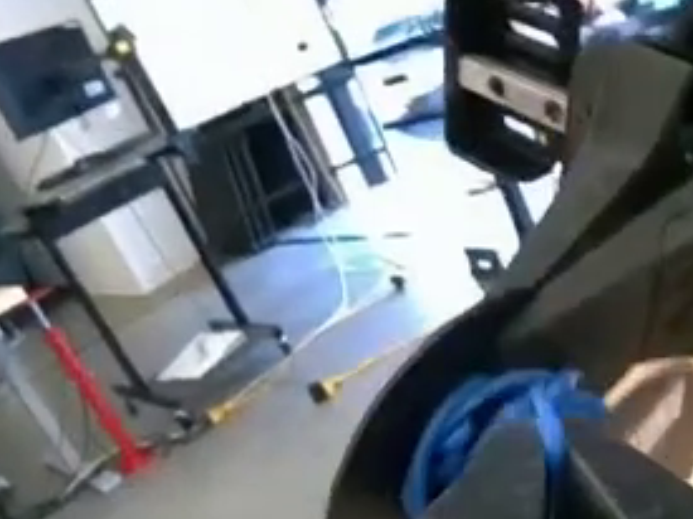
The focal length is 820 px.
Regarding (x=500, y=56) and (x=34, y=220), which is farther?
(x=34, y=220)

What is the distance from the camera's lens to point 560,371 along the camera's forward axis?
0.14 m

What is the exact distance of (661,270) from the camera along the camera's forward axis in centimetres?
14.7

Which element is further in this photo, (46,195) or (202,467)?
(46,195)

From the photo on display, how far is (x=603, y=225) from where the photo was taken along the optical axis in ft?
0.52

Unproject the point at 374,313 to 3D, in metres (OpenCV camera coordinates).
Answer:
(0.133, 0.240, 3.589)

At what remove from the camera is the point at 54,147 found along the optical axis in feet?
11.27

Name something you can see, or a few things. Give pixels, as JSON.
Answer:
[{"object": "blue strand", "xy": [505, 414]}]

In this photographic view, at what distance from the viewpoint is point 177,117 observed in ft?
11.05

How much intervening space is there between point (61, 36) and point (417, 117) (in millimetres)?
1447

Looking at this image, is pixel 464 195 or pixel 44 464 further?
pixel 464 195

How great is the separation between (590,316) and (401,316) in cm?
328.3

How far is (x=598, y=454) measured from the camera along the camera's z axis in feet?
0.28

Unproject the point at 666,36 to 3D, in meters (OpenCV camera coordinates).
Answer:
(0.074, -0.052, 0.183)

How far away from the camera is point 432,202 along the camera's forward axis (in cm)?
452.5

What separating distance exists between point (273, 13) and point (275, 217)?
1247mm

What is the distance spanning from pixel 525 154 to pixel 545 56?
0.03 meters

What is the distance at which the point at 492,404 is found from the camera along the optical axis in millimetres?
137
